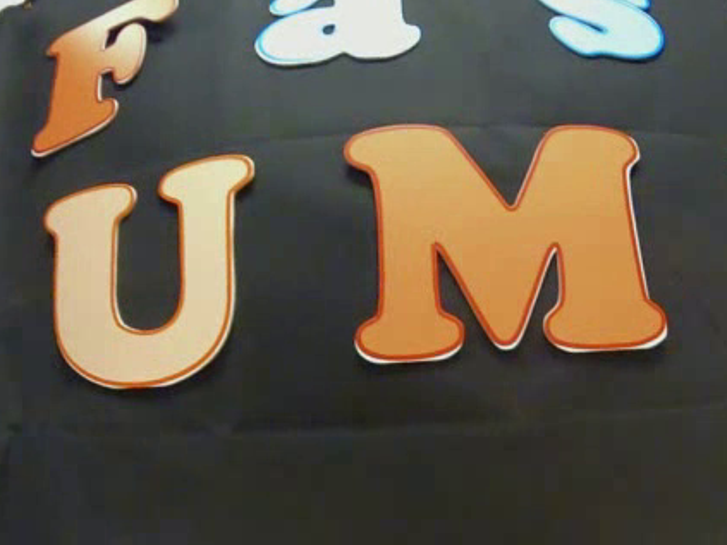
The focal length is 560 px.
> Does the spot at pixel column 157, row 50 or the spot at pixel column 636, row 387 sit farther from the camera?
spot at pixel column 157, row 50
